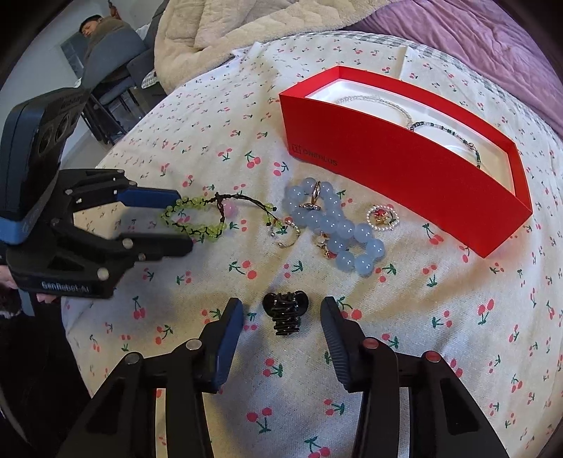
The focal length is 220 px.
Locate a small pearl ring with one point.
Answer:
[382,217]

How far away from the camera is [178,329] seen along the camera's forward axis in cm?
12.2

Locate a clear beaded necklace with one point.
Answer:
(374, 100)

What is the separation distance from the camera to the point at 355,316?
110mm

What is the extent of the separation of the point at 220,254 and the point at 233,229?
2.0 centimetres

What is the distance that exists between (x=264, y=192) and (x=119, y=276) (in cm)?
11.3

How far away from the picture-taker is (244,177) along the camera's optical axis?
164 millimetres

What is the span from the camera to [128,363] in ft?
0.18

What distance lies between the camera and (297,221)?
0.14m

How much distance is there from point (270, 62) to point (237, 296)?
35.4cm

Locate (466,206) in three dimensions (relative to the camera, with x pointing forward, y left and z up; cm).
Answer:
(9.2, -10.9, 2.4)

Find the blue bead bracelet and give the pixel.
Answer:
(334,226)

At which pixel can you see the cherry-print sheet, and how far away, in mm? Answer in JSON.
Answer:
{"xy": [211, 116], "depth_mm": 232}

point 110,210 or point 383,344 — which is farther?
point 110,210

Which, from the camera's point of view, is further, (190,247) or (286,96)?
(190,247)

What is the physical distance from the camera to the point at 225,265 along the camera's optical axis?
138 mm

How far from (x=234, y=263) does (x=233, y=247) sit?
0.038ft

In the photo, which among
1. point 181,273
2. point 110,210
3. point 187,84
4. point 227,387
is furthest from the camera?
point 187,84

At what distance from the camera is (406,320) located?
101 mm

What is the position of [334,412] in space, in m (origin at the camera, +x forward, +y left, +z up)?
(0.087, -0.027, -0.085)

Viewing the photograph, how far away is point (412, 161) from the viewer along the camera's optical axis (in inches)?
3.95
